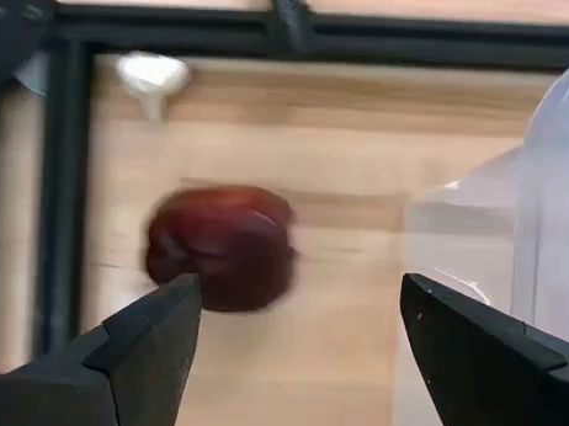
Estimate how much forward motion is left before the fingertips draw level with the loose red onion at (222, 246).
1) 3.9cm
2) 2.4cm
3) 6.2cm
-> 3) 6.2cm
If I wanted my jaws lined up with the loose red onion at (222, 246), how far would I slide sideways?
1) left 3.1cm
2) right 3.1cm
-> 1) left 3.1cm
